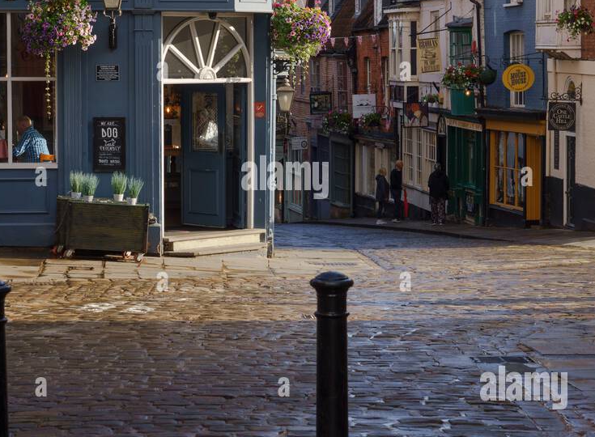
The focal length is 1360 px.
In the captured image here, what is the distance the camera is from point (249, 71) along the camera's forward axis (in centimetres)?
1855

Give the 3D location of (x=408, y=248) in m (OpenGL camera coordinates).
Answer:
(2.00, -0.53, -24.58)

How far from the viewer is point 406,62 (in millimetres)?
41740

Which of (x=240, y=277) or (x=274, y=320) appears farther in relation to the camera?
(x=240, y=277)

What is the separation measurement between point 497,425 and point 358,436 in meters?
0.91

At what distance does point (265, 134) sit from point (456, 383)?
9.33m

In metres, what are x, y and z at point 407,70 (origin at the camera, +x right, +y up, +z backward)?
(3.37, 4.52, -41.68)

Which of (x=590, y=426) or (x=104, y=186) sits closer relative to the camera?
(x=590, y=426)

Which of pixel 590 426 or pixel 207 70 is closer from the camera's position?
pixel 590 426

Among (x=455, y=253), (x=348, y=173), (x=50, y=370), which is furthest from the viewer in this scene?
(x=348, y=173)

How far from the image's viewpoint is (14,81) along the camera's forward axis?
1754 cm

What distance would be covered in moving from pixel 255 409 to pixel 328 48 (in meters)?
42.4

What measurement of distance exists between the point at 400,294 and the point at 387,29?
30176 millimetres

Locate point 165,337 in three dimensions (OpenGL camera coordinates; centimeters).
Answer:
(-114, -102, -1172)

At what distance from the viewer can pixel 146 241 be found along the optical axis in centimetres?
1702

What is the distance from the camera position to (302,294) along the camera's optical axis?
48.7ft

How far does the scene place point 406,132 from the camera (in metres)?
42.8

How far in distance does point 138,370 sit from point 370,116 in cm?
3518

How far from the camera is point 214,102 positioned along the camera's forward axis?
765 inches

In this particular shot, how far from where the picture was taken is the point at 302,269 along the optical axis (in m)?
17.5

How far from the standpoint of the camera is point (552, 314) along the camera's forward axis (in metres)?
13.5

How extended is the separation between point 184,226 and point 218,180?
2.88 ft

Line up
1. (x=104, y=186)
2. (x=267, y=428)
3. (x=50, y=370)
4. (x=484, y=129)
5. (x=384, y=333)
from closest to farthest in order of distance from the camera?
(x=267, y=428) → (x=50, y=370) → (x=384, y=333) → (x=104, y=186) → (x=484, y=129)
